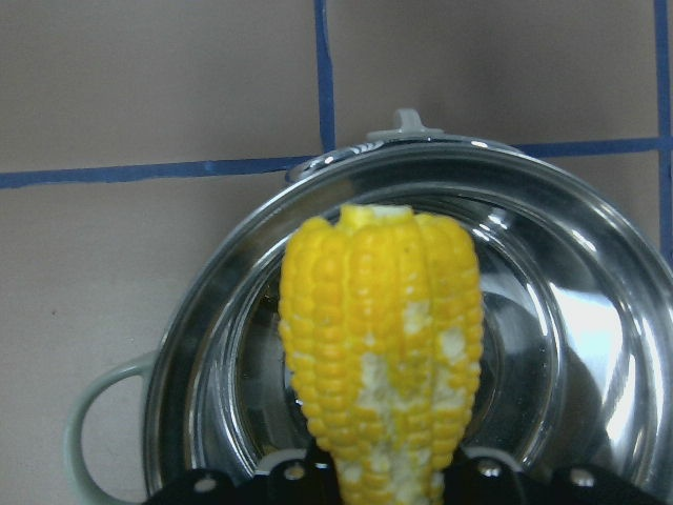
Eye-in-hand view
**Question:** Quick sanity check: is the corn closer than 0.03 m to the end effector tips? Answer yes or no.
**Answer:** no

